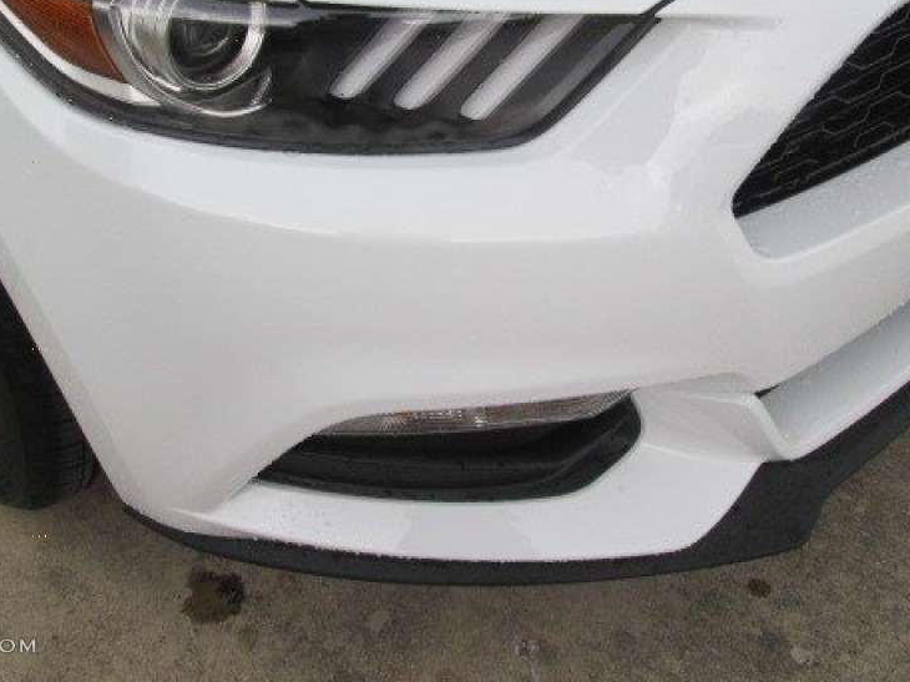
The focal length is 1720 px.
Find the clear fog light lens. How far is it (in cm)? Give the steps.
Position in the image: (476, 417)
Endpoints: (320, 434), (627, 394)
Size in the image = √((627 − 320)² + (434 − 394)²) = 310 px
True size ≈ 26.4 cm
Distance from the camera = focal length × true size / size in the image = 1720 × 26.4 / 310 = 146.5 cm
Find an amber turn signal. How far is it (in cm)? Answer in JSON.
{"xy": [55, 20], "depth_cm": 137.5}
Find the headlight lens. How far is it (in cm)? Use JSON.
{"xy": [287, 60], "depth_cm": 136.4}
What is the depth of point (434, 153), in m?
1.350
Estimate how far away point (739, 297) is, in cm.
137.3
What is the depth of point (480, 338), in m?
1.352
